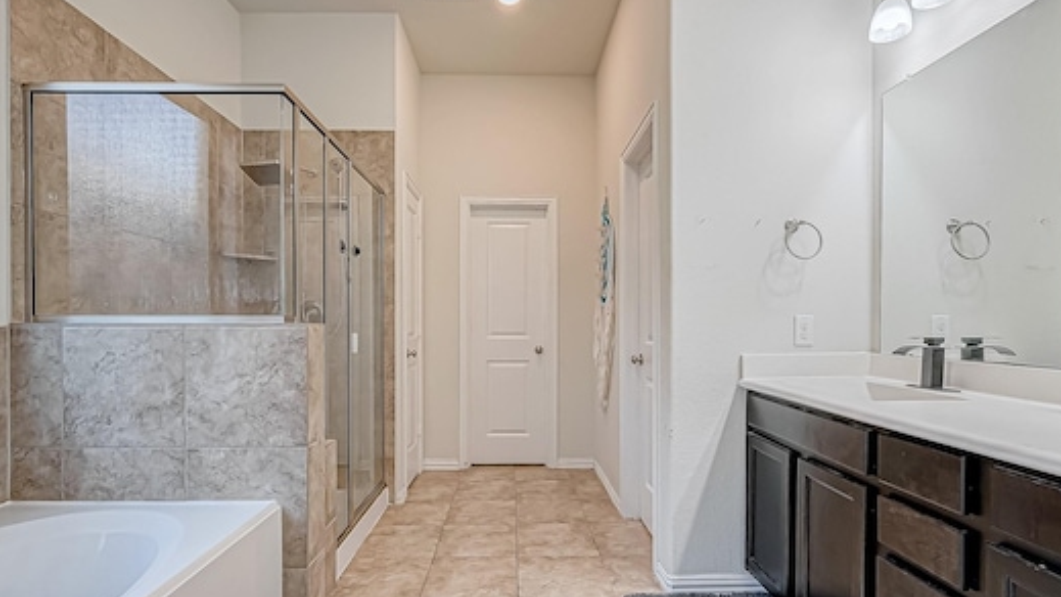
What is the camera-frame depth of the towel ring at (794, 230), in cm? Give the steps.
Edges: (802, 219), (802, 261)
Real span across the view ≈ 16.6 cm
Span in pixels = 261 − 219 = 42 px
Focal length ≈ 640 px
Depth = focal length × real span / span in pixels = 640 × 16.6 / 42 = 253.0 cm
